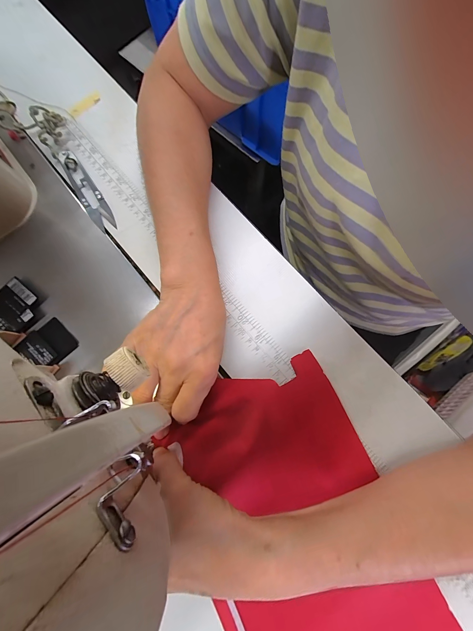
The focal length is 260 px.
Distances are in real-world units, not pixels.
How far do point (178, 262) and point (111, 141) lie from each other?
0.200 metres

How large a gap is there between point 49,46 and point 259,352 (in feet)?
1.653

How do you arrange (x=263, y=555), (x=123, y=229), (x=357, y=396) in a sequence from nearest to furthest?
(x=263, y=555)
(x=357, y=396)
(x=123, y=229)

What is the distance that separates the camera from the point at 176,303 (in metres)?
0.208

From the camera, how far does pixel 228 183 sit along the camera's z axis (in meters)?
0.696

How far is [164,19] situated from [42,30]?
25.1cm

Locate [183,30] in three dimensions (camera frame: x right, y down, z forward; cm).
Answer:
(-4.2, -22.8, 21.2)

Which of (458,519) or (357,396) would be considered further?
(357,396)

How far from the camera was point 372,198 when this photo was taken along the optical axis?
8.28 inches

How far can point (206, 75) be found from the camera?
0.225m

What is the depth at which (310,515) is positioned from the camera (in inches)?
6.68

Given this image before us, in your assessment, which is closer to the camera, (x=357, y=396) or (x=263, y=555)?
(x=263, y=555)

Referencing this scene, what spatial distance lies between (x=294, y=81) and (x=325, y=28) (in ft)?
0.109

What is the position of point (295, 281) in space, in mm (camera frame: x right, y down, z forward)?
(59, -34, 263)

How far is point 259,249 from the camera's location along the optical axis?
0.272 metres

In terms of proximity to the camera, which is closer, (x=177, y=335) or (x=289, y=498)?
(x=177, y=335)

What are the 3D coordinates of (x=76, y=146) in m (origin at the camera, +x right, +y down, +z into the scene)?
(-0.178, -0.189, 0.295)

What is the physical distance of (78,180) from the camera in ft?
0.938

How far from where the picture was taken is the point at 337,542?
15.3 centimetres

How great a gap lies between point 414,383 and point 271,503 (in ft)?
2.766

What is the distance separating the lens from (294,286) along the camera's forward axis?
0.861ft

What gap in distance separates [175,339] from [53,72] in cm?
50.4

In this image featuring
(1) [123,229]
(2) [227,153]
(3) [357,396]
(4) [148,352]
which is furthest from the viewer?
(2) [227,153]
